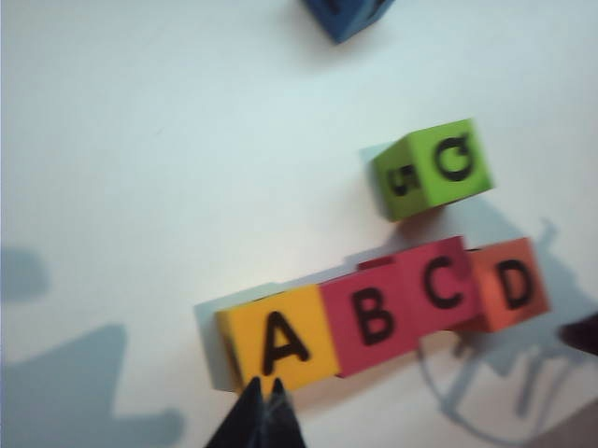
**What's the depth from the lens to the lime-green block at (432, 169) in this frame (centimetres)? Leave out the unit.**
27

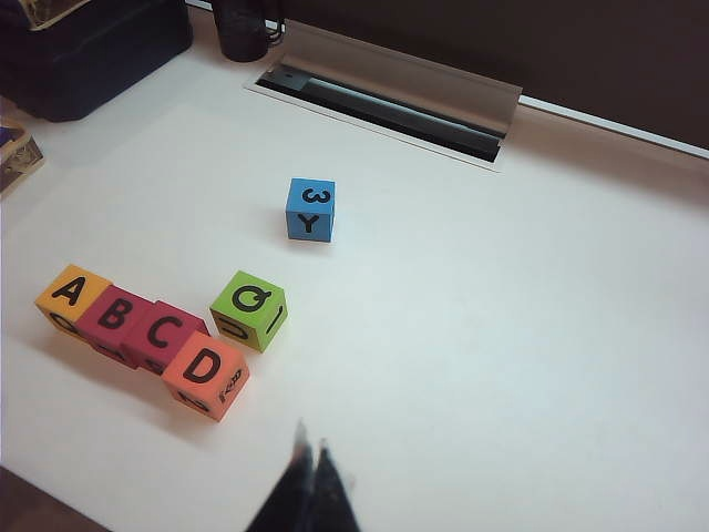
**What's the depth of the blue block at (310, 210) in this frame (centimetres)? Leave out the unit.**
55

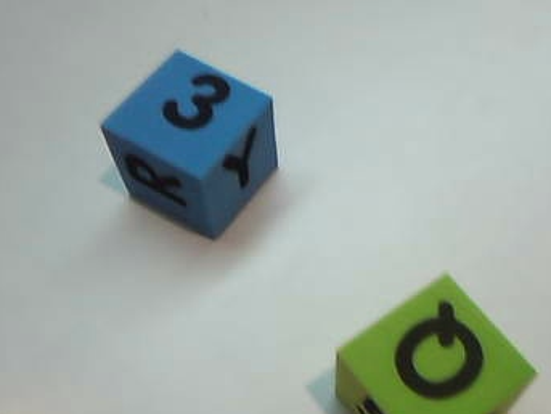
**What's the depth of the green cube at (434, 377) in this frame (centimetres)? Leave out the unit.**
24

